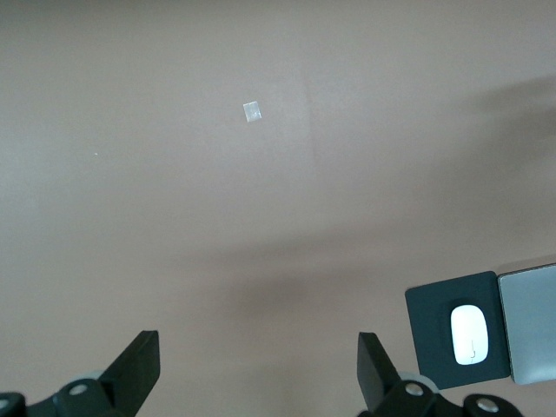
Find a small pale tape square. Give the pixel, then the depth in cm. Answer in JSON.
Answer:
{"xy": [253, 112], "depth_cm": 56.1}

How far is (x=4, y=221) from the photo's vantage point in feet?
1.962

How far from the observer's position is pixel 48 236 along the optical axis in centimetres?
60.0

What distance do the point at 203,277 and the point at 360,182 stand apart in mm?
321

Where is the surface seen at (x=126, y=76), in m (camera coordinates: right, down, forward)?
(-0.258, -0.228, 0.558)

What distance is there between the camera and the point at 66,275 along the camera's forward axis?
24.00 inches

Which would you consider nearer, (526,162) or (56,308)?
(526,162)

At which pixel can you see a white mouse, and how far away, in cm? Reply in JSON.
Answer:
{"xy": [468, 334], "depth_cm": 59.2}

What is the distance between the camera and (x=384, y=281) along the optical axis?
1.954ft

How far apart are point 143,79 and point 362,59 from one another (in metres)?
0.363

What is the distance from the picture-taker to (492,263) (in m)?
0.586

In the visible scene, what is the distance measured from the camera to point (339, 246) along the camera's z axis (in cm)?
58.9

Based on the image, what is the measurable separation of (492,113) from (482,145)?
0.053 m

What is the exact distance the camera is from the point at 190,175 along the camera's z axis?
1.899 feet

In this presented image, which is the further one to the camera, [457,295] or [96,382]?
[457,295]

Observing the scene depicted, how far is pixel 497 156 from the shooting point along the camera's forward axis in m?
0.560

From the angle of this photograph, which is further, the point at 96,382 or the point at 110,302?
the point at 110,302

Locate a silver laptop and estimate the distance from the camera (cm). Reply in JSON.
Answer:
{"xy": [532, 324], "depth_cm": 59.2}

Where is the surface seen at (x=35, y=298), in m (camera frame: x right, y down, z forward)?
(-0.454, 0.159, 0.617)

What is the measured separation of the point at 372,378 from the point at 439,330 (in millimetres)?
561
